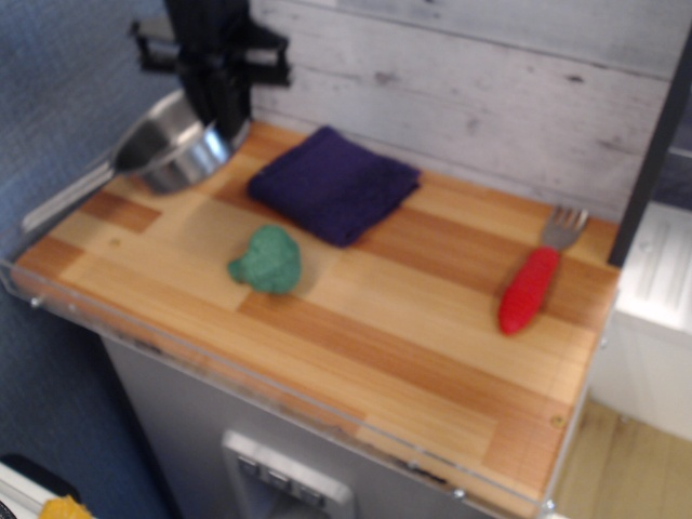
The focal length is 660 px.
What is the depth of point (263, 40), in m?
0.370
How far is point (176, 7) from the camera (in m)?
0.357
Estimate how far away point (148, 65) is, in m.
0.407
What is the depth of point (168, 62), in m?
0.400
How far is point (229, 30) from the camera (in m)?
0.376
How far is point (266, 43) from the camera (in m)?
0.367
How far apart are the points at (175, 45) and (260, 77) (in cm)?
5.1
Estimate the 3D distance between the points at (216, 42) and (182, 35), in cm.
2.1
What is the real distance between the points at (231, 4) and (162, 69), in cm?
6.5
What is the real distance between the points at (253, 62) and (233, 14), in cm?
2.8
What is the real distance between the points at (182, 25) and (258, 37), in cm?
4.3
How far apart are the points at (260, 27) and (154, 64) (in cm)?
7.5
